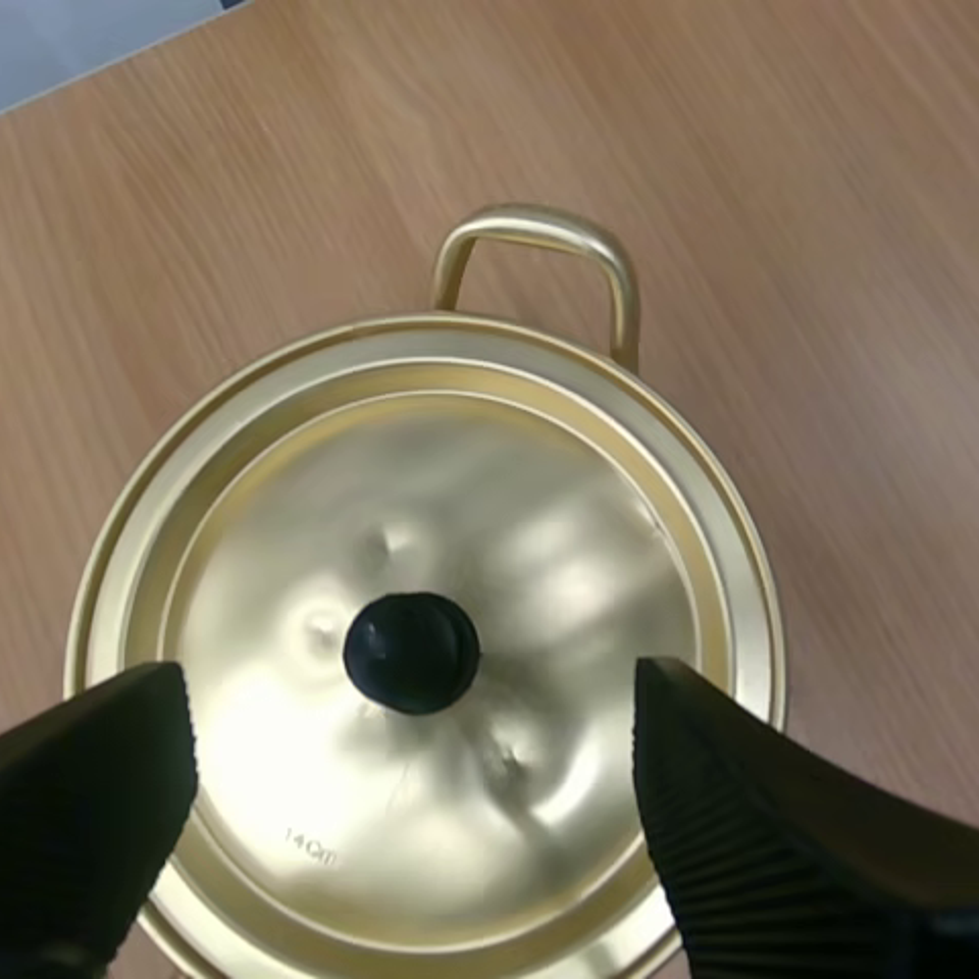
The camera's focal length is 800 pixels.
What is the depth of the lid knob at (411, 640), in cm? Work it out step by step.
Physical span ≈ 2.5 cm
Edge pixels: (411, 594), (411, 714)
Span in pixels = 714 - 594 = 120 px
Depth = focal length * physical span / span in pixels = 800 * 2.5 / 120 = 16.7 cm
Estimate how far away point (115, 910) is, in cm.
9.6
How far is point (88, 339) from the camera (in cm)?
30.5
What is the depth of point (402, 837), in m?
0.186
